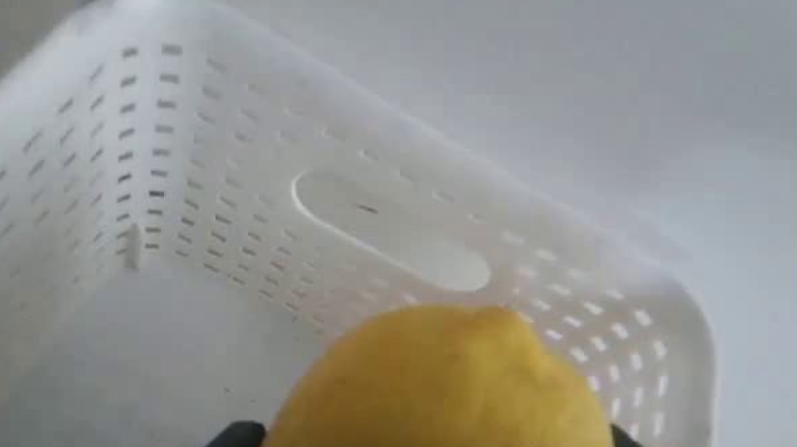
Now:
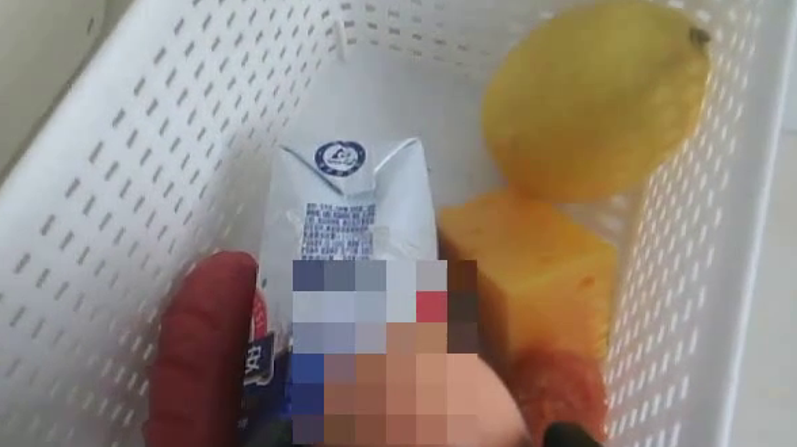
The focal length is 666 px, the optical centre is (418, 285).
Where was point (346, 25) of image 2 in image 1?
[148, 230]
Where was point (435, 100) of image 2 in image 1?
[251, 344]
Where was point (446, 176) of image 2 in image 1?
out of view
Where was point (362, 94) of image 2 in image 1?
[153, 320]
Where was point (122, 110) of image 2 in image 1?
out of view
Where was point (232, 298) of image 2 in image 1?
out of view
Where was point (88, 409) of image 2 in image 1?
out of view
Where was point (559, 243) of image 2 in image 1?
out of view
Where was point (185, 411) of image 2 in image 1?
out of view
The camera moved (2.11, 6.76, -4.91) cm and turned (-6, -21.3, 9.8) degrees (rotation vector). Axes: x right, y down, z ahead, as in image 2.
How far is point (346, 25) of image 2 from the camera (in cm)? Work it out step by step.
Match in image 1: (148, 230)
Lens distortion: small
With the camera's turn undone = (148, 230) rotated by (6, 21.3, -9.8) degrees = (396, 189)
Disparity in y = 189 - 25 = 164 px
Pixels from centre = 189 - 285 = -96 px
Depth = (focal length · move down - pixels from centre · move ahead) / disparity = (666 · 6.76 - (-96) · (-4.91)) / 164 = (4502.16 - 471.36) / 164 = 4030.8 / 164 = 24.6 cm
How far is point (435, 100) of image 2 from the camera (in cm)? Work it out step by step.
Match in image 1: (251, 344)
Lens distortion: small
With the camera's turn undone = (251, 344) rotated by (6, 21.3, -9.8) degrees = (508, 279)
Disparity in y = 279 - 100 = 179 px
Pixels from centre = 279 - 285 = -6 px
Depth = (focal length · move down - pixels from centre · move ahead) / disparity = (666 · 6.76 - (-6) · (-4.91)) / 179 = (4502.16 - 29.46) / 179 = 4472.7 / 179 = 25.0 cm
